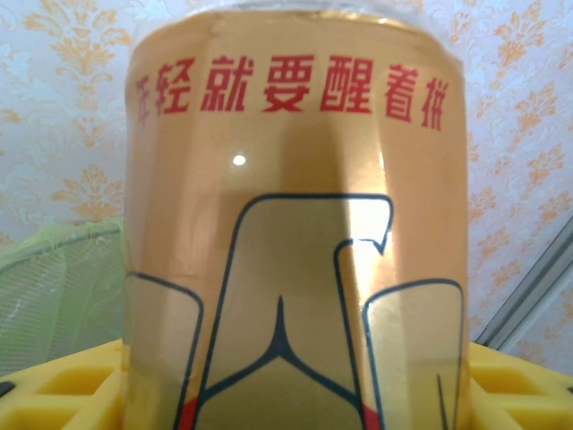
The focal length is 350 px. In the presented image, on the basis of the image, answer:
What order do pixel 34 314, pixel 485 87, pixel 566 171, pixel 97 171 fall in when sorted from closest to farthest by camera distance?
pixel 34 314 < pixel 97 171 < pixel 485 87 < pixel 566 171

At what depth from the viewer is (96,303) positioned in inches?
10.98

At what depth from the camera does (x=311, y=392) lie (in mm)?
52

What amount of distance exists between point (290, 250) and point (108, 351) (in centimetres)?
5.1

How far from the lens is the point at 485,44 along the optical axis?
0.313 meters

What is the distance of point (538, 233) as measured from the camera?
51.3 centimetres

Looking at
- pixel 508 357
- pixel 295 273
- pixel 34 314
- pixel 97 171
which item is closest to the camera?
pixel 295 273

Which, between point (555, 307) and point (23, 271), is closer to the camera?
point (23, 271)

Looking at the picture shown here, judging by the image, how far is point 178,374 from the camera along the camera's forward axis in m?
0.054

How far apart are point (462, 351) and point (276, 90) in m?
0.055

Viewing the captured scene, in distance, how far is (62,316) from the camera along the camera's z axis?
26.0cm

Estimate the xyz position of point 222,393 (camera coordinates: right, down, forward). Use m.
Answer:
(-0.009, 0.027, 0.053)

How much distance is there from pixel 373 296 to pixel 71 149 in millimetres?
275

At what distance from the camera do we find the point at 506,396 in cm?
6.0

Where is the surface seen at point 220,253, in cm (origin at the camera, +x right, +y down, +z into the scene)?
(-0.9, 0.6, 5.3)

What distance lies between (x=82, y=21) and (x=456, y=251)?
10.15 inches

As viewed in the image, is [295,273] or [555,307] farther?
[555,307]

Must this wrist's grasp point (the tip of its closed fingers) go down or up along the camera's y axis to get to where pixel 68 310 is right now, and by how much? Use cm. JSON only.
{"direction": "down", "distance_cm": 3.6}

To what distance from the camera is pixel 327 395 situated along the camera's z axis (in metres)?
0.052

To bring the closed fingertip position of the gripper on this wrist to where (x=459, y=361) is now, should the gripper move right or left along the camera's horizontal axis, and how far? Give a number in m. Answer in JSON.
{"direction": "right", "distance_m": 0.030}

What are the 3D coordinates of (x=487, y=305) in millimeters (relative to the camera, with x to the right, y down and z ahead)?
(349, 152, 594)

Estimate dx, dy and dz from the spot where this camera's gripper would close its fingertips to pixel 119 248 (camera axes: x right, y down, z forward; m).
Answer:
(-0.129, -0.009, 0.182)

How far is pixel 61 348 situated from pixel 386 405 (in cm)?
29.4

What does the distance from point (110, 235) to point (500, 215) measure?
1.524 ft

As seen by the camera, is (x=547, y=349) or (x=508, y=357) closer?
(x=508, y=357)

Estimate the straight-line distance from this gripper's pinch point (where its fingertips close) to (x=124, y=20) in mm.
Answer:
233

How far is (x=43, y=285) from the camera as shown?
0.786 feet
